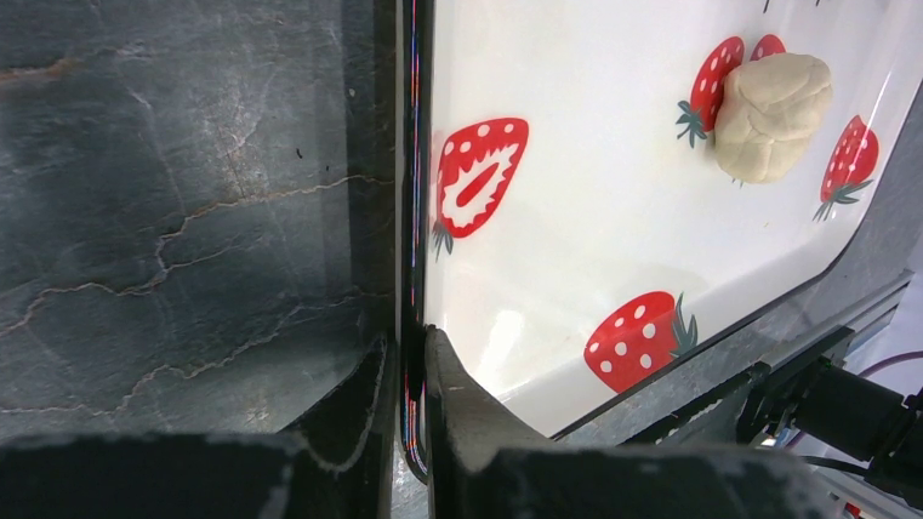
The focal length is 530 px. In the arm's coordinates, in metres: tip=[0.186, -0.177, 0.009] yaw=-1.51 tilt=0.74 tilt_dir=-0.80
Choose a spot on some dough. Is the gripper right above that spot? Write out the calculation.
Dough: at (778, 92)
Spot straight below the gripper: (410, 342)
Gap right in the picture ≈ 0.145 m
Gap up in the picture ≈ 0.062 m
Picture right, in the arm's axes = (cos(yaw), sin(yaw)) = (cos(-1.51), sin(-1.51)) = (0.061, -0.998)
Picture up, in the arm's axes = (-sin(yaw), cos(yaw)) = (0.998, 0.061)
Move = gap right · picture right + gap up · picture up = 0.145 · (0.061, -0.998) + 0.062 · (0.998, 0.061) = (0.071, -0.141) m
New position = tip + move = (0.186, -0.177) + (0.071, -0.141) = (0.257, -0.318) m
Distance to move = √(0.071² + (-0.141)²) = 0.158 m
Lined up (within 0.02 m)? 0.158 ≥ 0.02, so no
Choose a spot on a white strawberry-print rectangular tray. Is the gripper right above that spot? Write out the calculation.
White strawberry-print rectangular tray: at (607, 254)
Spot straight below the gripper: (410, 342)
Gap right in the picture ≈ 0.094 m
Gap up in the picture ≈ 0.004 m
Picture right, in the arm's axes = (cos(yaw), sin(yaw)) = (cos(-1.51), sin(-1.51)) = (0.061, -0.998)
Picture up, in the arm's axes = (-sin(yaw), cos(yaw)) = (0.998, 0.061)
Move = gap right · picture right + gap up · picture up = 0.094 · (0.061, -0.998) + 0.004 · (0.998, 0.061) = (0.010, -0.094) m
New position = tip + move = (0.186, -0.177) + (0.010, -0.094) = (0.196, -0.271) m
Distance to move = √(0.010² + (-0.094)²) = 0.095 m
Lined up (within 0.02 m)? 0.095 ≥ 0.02, so no
